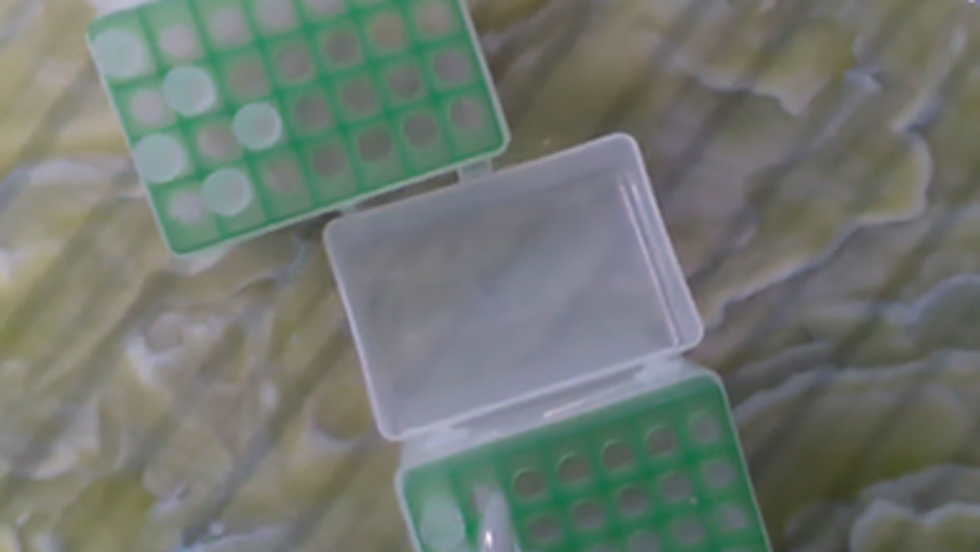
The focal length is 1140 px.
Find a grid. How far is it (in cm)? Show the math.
Position in the image: (298, 84)
Opposite edges: (129, 142), (472, 32)
Size in pixels = sqrt((472 - 129)**2 + (142 - 32)**2) = 360 px
Actual size ~ 12.0 cm
Distance from the camera = focal length * actual size / size in pixels = 1140 * 12.0 / 360 = 38.0 cm
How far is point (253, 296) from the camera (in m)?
0.525
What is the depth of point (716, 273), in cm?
54.5
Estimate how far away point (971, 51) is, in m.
0.546
